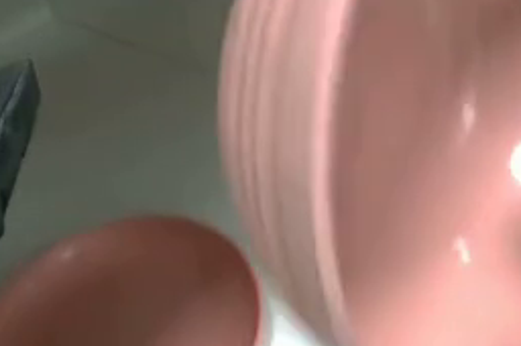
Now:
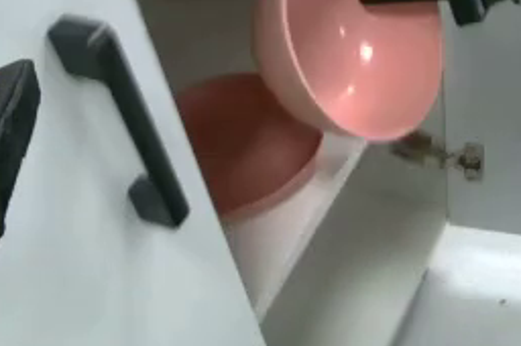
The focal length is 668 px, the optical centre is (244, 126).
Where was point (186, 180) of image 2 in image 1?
out of view
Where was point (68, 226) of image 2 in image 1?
out of view
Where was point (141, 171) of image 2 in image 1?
out of view
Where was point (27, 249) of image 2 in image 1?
out of view
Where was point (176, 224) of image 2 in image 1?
out of view
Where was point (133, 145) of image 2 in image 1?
out of view
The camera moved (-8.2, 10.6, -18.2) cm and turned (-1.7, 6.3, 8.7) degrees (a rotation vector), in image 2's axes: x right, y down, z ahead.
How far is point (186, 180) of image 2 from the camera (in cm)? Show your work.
Match in image 1: out of view, so can't triangulate
Depth by eye ≈ 30.3 cm
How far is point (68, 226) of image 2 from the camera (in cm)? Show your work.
Match in image 1: out of view, so can't triangulate
Depth by eye ≈ 23.7 cm
